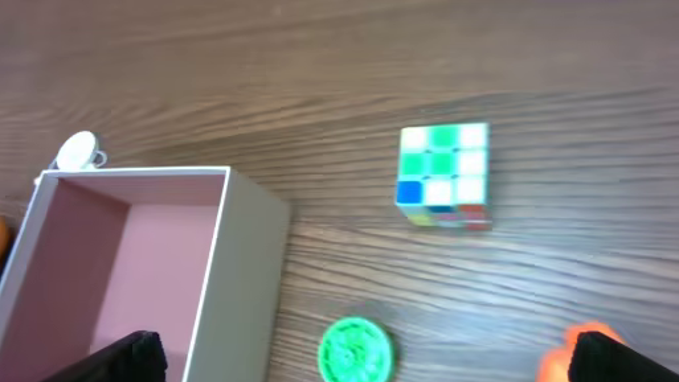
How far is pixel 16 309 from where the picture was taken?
0.348m

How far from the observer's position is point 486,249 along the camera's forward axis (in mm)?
303

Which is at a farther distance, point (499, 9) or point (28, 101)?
point (28, 101)

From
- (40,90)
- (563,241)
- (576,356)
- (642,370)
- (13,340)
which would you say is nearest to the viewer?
(642,370)

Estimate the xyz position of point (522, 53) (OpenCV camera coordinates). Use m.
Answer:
(0.151, -0.113, 0.347)

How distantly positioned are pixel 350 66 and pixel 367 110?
54 mm

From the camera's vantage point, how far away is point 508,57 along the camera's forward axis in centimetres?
35.0

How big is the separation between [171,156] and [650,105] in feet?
1.405

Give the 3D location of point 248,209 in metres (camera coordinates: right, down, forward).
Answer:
(-0.065, 0.014, 0.313)

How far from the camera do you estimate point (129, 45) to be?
1.797 feet

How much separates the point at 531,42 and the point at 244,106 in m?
0.273

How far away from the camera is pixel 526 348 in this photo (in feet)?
0.893

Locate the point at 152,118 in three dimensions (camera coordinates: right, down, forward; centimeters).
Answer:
(-20.5, -8.0, 48.5)

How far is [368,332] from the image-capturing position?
29.2 cm

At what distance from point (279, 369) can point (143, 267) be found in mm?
176

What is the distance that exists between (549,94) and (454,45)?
95mm

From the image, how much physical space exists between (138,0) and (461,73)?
44.8 centimetres

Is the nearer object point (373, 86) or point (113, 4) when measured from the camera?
point (373, 86)

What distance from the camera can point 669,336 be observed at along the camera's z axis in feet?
0.805

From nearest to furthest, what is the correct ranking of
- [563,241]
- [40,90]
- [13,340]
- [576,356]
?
[576,356], [563,241], [13,340], [40,90]

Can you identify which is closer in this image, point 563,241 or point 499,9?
point 563,241

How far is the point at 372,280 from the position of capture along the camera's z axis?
327mm

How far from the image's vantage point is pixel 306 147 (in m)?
0.394
